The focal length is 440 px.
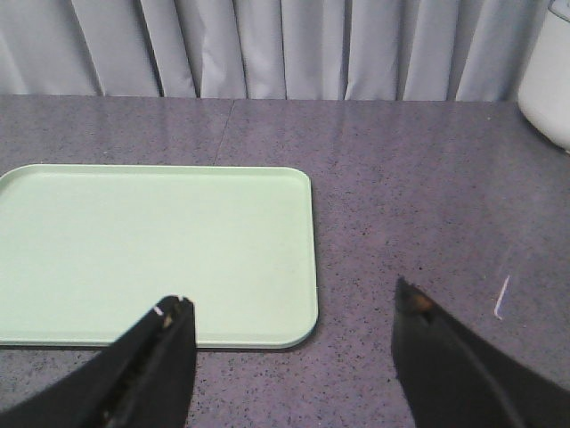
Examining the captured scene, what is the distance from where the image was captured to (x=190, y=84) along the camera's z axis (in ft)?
2.52

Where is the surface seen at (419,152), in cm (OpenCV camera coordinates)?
(19.1, -7.2, 61.4)

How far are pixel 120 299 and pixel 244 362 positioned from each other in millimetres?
131

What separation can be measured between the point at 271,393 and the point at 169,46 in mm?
587

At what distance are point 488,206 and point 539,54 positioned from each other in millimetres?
254

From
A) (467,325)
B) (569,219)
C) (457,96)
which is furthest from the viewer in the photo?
(457,96)

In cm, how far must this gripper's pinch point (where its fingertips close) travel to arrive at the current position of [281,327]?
26.5

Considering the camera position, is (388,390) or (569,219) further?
(569,219)

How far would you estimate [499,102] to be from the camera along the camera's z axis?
746 mm

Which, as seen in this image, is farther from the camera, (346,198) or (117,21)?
(117,21)

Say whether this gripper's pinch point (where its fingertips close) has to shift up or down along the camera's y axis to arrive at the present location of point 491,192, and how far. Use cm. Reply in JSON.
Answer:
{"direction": "up", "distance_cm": 4.6}

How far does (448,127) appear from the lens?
674mm

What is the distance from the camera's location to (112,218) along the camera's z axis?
488mm

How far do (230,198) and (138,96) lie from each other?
36.5 cm

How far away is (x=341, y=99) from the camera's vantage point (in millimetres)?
758

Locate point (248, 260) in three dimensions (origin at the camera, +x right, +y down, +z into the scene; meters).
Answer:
(-0.034, 0.057, 0.436)

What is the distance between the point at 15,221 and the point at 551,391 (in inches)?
21.10

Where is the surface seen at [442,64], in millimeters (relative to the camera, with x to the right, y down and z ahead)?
(257, -223, 709)

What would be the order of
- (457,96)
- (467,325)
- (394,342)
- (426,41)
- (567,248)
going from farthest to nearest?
(457,96) → (426,41) → (567,248) → (467,325) → (394,342)

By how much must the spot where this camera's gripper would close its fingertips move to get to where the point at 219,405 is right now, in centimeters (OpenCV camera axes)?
(-4.8, 11.4, 20.3)

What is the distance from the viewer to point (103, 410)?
66 millimetres

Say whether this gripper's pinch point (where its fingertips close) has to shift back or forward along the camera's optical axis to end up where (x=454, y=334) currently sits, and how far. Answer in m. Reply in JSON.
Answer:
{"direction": "back", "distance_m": 0.030}

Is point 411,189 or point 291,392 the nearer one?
point 291,392

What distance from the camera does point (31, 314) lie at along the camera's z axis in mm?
383

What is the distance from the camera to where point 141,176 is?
1.834 feet

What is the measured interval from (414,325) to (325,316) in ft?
0.96

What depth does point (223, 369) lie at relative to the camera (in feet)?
1.12
